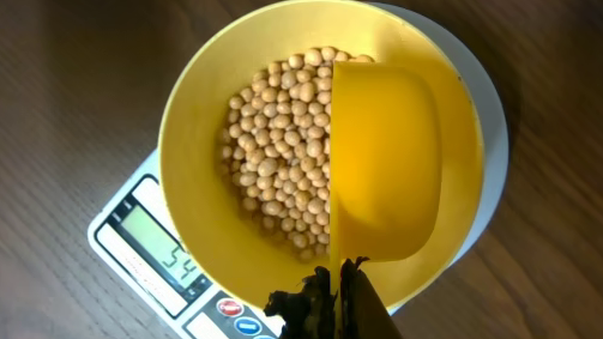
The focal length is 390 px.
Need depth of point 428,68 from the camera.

5.5 inches

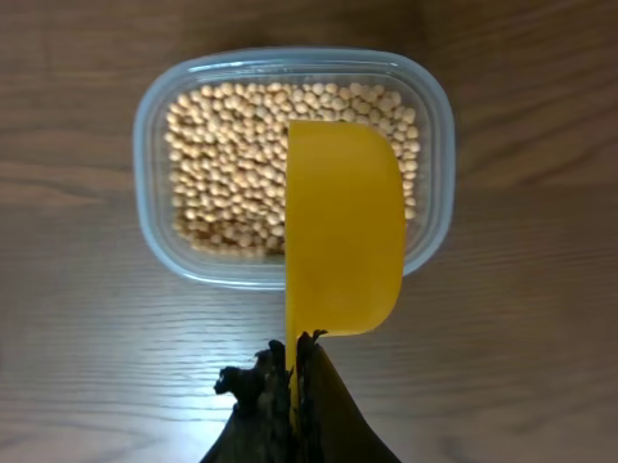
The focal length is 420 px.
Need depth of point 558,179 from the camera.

11.3 inches

